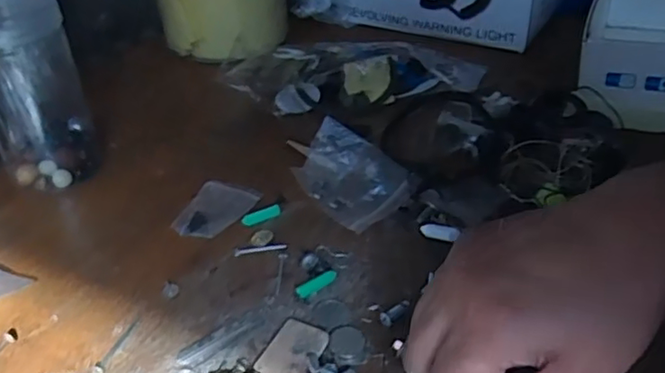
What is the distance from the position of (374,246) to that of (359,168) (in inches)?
2.53

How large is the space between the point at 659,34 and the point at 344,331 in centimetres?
44.3

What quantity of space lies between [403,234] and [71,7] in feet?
1.29

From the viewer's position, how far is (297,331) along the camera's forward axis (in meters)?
0.32

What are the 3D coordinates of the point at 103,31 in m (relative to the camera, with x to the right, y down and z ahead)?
(-0.217, -0.148, 0.587)

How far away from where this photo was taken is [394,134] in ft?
1.43

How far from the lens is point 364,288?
1.140 feet

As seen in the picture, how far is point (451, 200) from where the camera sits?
0.38 metres

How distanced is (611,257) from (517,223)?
4.0cm

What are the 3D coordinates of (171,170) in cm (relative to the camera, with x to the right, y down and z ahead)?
(-11.8, -1.2, 45.5)

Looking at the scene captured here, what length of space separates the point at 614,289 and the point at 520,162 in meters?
0.21

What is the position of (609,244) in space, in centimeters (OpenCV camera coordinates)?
(9.8, 2.0, 21.6)

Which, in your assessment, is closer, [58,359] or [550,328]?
[550,328]

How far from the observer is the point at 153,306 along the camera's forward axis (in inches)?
13.73

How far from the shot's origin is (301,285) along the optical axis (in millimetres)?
350

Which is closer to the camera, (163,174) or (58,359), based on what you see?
(58,359)

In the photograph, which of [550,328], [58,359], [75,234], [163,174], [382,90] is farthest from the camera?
[382,90]

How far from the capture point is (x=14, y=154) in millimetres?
435

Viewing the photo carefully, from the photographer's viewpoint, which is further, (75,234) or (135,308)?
(75,234)

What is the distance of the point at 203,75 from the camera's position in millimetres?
577

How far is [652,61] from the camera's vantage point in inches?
17.81

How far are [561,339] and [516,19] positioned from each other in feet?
1.34

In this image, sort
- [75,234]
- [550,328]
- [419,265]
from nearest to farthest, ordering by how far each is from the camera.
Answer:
[550,328] → [419,265] → [75,234]
